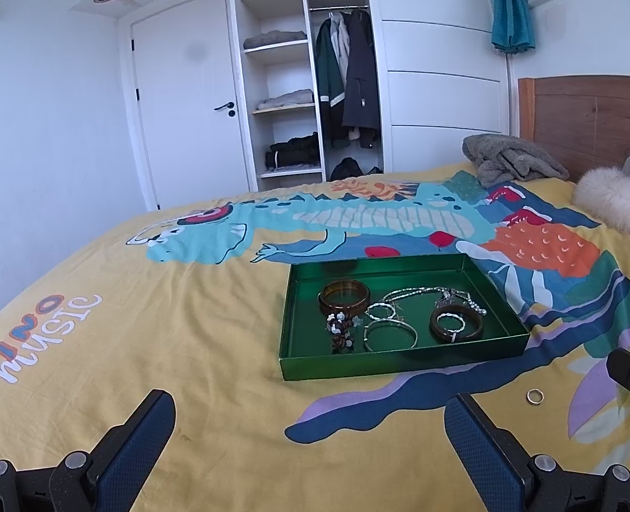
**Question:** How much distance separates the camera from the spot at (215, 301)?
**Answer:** About 0.495 m

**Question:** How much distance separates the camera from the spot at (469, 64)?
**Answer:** About 1.328 m

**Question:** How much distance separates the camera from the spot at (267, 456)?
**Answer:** About 0.249 m

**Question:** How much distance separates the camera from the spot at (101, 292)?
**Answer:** About 0.576 m

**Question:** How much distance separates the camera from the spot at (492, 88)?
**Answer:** About 1.360 m

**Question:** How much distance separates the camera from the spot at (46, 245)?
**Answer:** About 1.404 m

